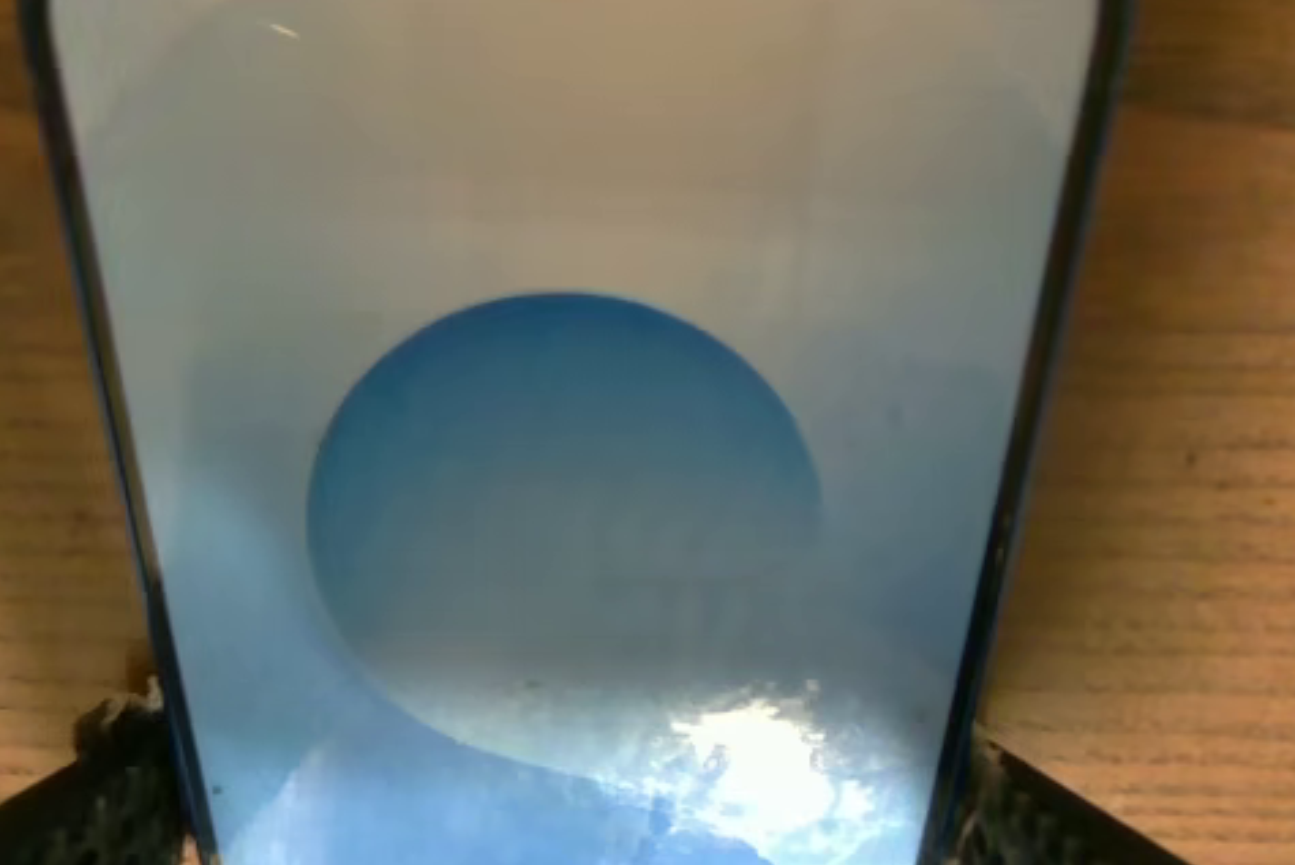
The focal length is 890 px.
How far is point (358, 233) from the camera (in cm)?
6.4
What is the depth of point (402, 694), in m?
0.079
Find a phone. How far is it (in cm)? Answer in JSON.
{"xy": [576, 263], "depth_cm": 6.4}
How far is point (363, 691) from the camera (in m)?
0.079
